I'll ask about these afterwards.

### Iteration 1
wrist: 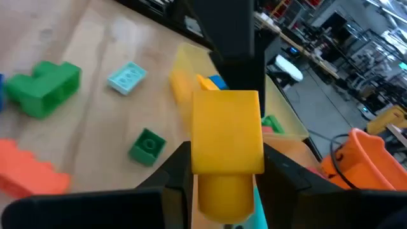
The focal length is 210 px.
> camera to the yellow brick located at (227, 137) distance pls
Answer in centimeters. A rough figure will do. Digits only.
9
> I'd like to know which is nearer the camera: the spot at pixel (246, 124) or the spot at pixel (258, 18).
spot at pixel (246, 124)

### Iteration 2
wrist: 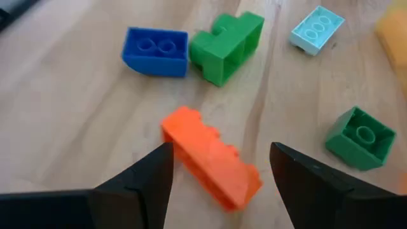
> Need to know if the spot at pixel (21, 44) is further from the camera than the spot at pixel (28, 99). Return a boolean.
True
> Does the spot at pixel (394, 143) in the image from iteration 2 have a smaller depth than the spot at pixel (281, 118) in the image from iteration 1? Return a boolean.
True
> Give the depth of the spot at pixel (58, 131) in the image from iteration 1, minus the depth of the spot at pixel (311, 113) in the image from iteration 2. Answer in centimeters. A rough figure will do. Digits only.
4
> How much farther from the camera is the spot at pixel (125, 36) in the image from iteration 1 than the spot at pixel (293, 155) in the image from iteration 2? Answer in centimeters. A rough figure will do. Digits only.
29
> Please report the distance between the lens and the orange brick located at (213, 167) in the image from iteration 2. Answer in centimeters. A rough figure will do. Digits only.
11
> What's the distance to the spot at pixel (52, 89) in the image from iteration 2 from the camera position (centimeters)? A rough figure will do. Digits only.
15
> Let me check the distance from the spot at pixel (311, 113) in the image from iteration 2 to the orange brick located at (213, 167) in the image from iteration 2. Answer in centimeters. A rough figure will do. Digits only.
11
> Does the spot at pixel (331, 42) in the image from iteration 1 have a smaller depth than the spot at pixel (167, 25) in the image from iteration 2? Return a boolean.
False
